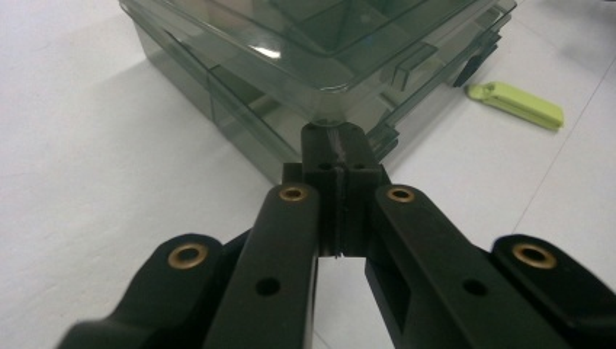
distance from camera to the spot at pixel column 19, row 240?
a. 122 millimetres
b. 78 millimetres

a. 122 millimetres

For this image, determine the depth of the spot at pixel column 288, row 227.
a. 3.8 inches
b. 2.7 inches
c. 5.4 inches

b. 2.7 inches

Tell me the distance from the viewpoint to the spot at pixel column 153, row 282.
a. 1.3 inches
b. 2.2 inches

b. 2.2 inches

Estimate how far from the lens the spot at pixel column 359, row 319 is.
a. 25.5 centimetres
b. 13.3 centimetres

b. 13.3 centimetres

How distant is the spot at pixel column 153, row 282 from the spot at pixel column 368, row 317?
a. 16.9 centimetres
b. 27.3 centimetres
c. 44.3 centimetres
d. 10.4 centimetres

d. 10.4 centimetres

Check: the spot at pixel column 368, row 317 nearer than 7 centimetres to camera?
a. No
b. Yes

a. No

